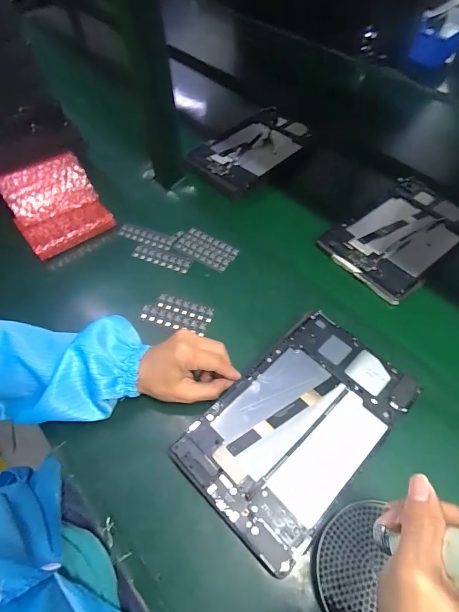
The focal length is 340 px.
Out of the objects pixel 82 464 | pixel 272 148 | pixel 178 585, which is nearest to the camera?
pixel 178 585

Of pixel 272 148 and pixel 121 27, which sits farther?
pixel 121 27

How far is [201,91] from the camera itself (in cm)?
92.7

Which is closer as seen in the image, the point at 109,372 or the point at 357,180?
the point at 109,372

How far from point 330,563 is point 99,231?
527mm

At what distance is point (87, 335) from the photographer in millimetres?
361

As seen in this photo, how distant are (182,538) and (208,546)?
0.026 m

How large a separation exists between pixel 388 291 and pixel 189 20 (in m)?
1.321

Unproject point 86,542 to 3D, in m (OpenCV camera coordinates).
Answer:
(-0.180, 0.300, 0.417)

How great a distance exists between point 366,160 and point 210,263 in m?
0.431

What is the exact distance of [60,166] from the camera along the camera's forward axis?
0.539 m

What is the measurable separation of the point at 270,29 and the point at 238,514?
1309 mm

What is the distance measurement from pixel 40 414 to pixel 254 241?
1.259 feet

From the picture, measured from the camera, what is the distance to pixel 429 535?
0.187 metres

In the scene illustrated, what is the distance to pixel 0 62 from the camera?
526 millimetres

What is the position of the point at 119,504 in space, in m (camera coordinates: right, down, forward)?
(-0.110, 0.198, 0.330)

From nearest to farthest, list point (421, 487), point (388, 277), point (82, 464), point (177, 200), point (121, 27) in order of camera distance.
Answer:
point (421, 487), point (82, 464), point (388, 277), point (177, 200), point (121, 27)

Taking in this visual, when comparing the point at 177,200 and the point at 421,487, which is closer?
the point at 421,487

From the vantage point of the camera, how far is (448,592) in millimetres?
174

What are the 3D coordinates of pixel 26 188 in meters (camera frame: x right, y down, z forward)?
(-0.305, -0.176, 0.522)

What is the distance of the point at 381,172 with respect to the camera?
0.646m

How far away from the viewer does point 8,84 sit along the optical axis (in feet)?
1.755

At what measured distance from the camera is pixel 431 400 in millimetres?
382
